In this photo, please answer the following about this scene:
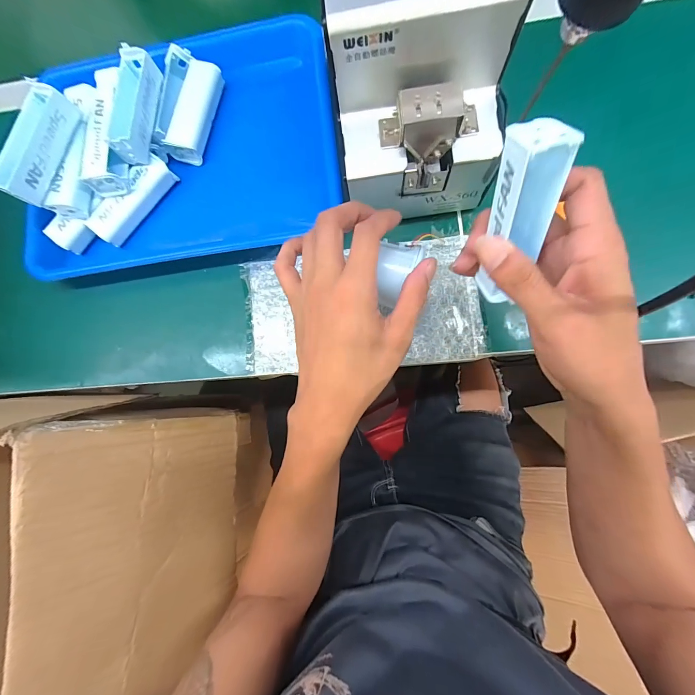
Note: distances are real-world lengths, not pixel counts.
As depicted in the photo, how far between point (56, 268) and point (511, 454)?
0.61 metres

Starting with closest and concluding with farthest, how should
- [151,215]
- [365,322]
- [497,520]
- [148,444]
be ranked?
1. [365,322]
2. [148,444]
3. [151,215]
4. [497,520]

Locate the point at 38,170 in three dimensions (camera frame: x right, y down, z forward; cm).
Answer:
(-27.9, -15.9, 28.8)

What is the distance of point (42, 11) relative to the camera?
2.378ft

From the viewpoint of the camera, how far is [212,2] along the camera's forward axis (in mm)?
1005

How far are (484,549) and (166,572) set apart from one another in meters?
0.35

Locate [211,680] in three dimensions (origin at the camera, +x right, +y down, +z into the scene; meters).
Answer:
(-0.096, 0.234, 0.224)

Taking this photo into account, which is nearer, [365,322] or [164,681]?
[365,322]

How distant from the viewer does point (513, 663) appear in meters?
0.23

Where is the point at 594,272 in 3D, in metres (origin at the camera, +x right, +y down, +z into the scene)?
(0.134, -0.040, 0.173)

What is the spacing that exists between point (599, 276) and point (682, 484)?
80.5 centimetres

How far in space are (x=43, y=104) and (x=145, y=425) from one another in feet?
0.99

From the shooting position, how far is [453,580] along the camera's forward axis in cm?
34.4

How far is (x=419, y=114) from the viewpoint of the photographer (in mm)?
226

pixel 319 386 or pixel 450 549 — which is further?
pixel 450 549

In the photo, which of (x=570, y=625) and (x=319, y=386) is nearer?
(x=319, y=386)

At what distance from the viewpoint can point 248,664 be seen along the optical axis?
243 mm

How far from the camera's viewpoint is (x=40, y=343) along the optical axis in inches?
15.60

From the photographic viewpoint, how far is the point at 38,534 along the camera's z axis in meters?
0.22

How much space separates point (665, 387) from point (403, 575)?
2.277 ft

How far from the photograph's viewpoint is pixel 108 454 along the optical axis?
0.26m

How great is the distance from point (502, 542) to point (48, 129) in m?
0.65

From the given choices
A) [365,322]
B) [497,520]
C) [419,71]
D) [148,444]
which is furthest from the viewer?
[497,520]
